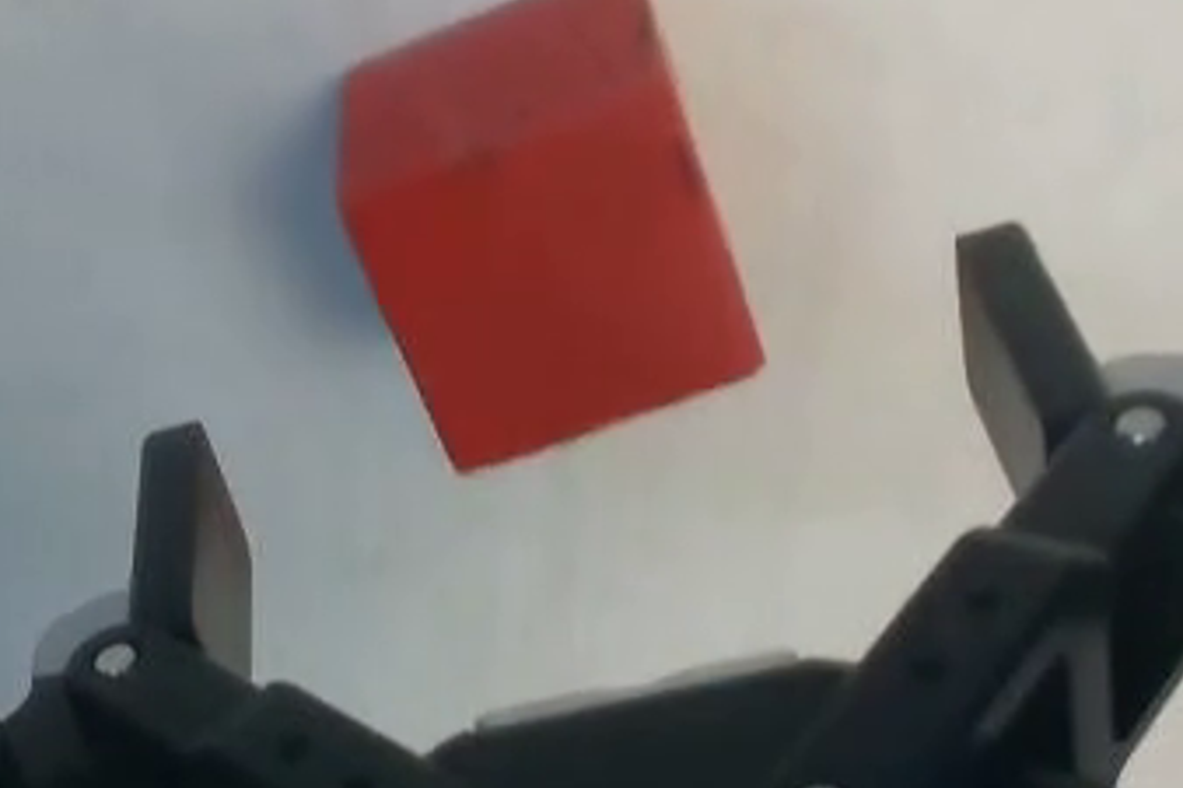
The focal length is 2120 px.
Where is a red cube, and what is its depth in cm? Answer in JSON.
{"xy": [526, 211], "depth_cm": 28.9}
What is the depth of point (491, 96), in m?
0.297
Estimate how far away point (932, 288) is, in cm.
35.2
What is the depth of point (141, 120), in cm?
34.1
